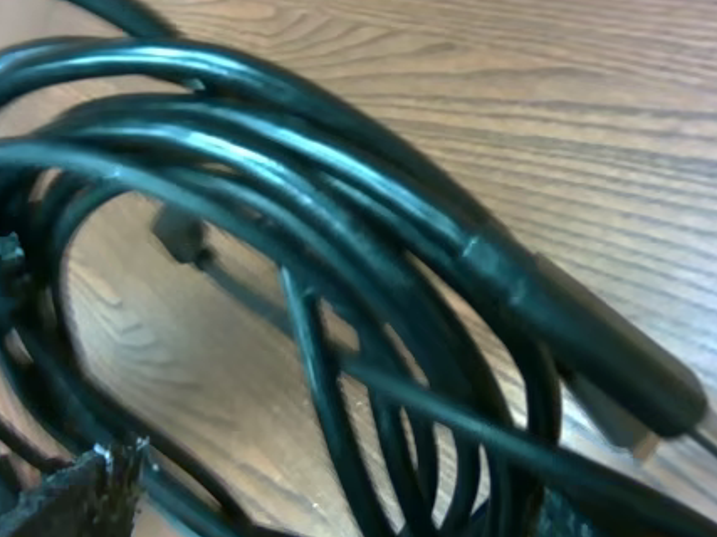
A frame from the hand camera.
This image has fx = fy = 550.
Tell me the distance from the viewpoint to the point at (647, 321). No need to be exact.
0.24 metres.
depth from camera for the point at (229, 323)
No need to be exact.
0.39 metres.
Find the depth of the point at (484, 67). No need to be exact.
0.32 metres.
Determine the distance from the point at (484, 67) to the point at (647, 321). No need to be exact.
0.17 metres.
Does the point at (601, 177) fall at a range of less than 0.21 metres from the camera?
No.
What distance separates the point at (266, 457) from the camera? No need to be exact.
0.34 metres.
